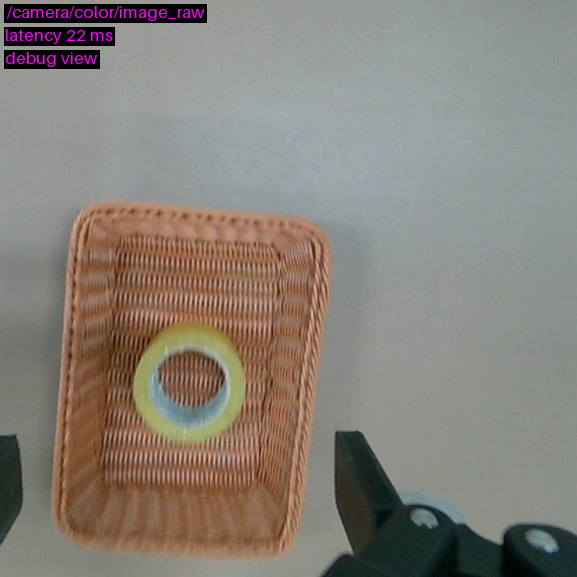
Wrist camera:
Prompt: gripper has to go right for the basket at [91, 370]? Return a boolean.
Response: false

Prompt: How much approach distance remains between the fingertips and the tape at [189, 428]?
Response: Moving straight along its axis, the tool tip reaches the level of the tape at [189, 428] after 35.0 cm.

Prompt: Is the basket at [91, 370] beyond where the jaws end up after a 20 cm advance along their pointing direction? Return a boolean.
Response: true

